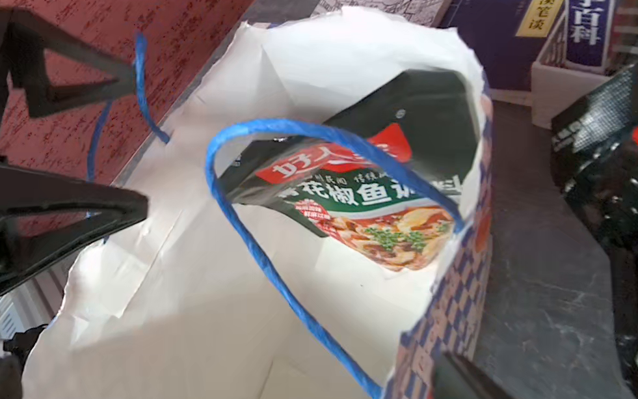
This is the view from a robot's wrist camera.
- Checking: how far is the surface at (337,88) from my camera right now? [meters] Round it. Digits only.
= 0.34
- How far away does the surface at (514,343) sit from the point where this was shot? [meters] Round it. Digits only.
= 0.44
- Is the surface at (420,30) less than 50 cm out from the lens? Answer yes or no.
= Yes
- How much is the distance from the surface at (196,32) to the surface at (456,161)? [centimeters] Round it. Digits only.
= 60
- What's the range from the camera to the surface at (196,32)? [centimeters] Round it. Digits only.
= 76
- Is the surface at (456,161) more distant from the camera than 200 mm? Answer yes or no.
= Yes
